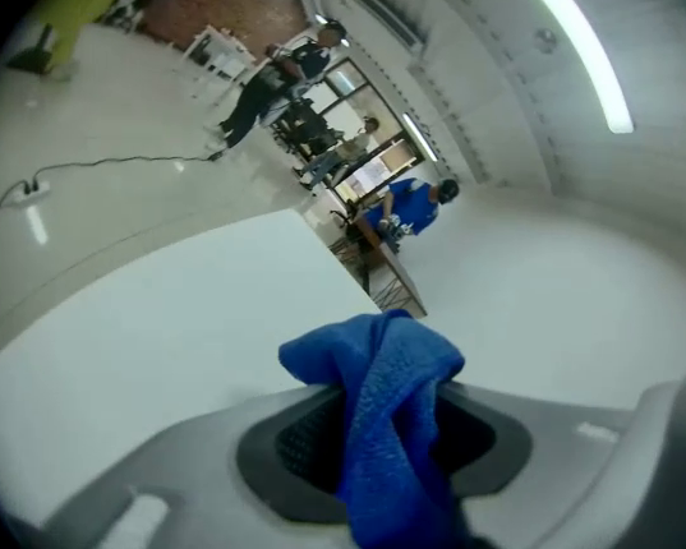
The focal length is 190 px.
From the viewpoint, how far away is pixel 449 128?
2.52 meters

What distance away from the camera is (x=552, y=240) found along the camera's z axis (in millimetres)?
1030

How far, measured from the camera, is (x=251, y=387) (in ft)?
0.45

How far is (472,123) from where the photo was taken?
2110mm

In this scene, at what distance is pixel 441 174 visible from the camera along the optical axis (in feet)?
12.69

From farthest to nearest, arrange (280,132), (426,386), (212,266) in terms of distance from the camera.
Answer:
(280,132)
(212,266)
(426,386)

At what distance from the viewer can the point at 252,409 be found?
0.07 m

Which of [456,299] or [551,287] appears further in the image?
[456,299]

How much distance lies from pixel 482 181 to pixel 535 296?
2.89m

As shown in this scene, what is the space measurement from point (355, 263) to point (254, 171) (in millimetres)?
1864

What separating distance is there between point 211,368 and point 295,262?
0.20 m

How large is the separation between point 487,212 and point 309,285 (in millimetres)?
2694

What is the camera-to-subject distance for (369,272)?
2.98 metres

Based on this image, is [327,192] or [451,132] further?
[327,192]

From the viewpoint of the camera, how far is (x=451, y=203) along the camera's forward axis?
2.96m

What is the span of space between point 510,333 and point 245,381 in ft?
4.38

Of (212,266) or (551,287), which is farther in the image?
(551,287)

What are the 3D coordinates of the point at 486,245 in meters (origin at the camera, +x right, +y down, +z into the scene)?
(1.415, -0.311, 1.600)

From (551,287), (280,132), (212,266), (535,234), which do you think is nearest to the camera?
(212,266)

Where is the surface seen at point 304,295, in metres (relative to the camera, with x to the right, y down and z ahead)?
(-0.055, 0.029, 0.273)

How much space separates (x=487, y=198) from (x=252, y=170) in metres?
3.19

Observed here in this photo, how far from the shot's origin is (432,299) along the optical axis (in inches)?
62.60

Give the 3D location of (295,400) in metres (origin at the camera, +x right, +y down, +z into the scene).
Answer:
(-0.022, 0.054, 0.074)
